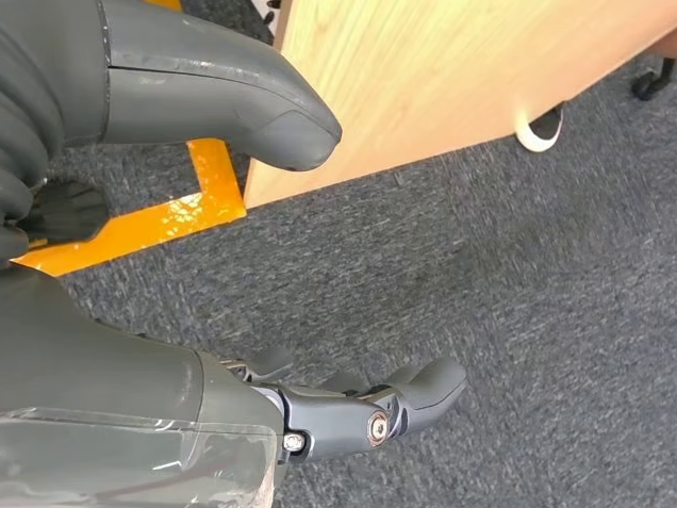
Prompt: How far is pixel column 183, row 211 from me, looking through this camera (centimeters)? Leave out the unit.
Response: 73.5

Prompt: depth of pixel column 234, row 307
I need it in centimeters. Leave out the unit.
Response: 72.7

Prompt: Distance from camera to pixel column 425, row 260: does it exceed 50 centimeters?
Response: Yes.

